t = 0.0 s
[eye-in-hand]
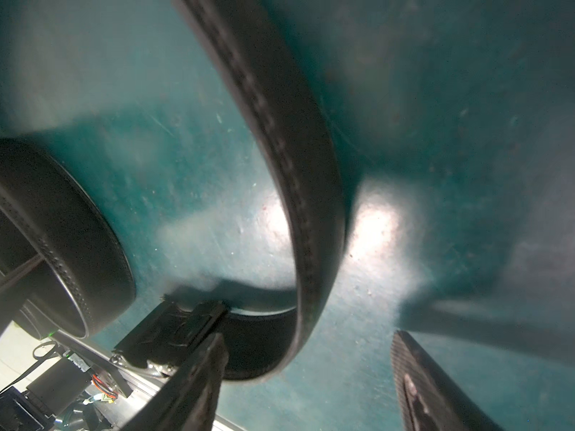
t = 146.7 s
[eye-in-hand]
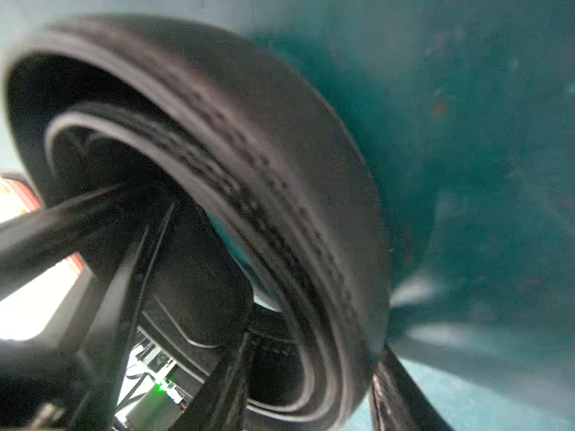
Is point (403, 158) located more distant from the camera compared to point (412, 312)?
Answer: Nope.
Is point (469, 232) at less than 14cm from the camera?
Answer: Yep.
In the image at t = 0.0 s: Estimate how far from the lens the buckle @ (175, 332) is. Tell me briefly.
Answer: It's 15.6cm away.
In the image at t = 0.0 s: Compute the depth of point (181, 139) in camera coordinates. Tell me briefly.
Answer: Approximately 10.9cm.
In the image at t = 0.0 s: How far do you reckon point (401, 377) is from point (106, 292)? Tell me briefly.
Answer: They're about 20.5cm apart.
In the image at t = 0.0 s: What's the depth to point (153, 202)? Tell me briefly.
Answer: Depth: 14.3cm.
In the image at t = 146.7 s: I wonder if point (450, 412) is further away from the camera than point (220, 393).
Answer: Yep.
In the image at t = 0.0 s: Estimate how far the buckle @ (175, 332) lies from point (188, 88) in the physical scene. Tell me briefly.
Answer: Just about 13.3cm.
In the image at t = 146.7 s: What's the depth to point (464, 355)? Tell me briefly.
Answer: 7.8cm.
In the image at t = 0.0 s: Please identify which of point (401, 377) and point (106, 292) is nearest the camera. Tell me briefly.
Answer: Point (401, 377), it seems.
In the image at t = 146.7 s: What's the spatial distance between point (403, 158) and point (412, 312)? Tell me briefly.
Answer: About 5.2cm.
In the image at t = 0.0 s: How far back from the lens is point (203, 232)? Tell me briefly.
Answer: About 13.5cm.
